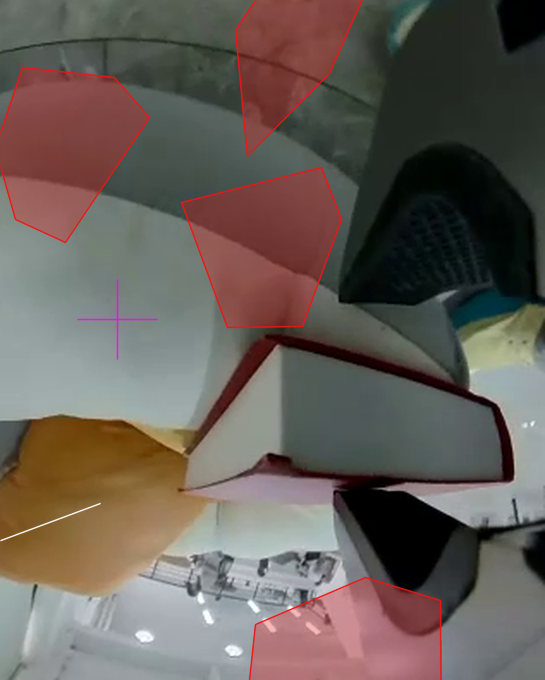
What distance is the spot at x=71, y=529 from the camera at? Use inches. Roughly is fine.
10in
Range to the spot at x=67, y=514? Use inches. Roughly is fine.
10in
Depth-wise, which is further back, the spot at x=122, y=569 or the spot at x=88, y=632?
the spot at x=88, y=632
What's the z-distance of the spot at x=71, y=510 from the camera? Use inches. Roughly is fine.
10in
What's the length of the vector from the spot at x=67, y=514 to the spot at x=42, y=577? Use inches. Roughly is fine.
8in
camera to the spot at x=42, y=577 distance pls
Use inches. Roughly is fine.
9in
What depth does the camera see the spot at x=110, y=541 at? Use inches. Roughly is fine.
12in
